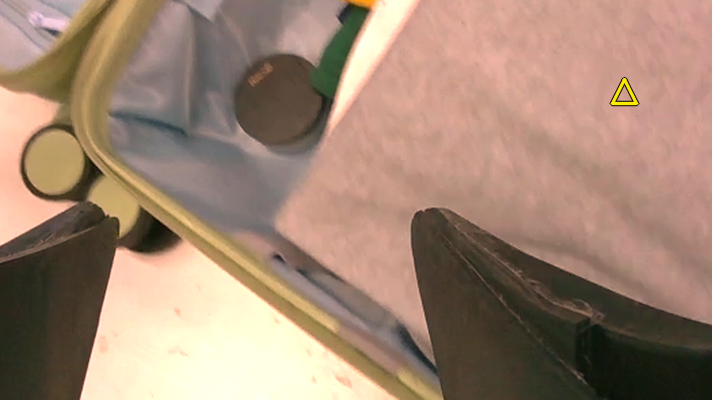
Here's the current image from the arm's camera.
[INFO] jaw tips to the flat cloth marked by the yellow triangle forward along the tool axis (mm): 98
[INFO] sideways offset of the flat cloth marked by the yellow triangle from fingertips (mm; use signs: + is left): -156
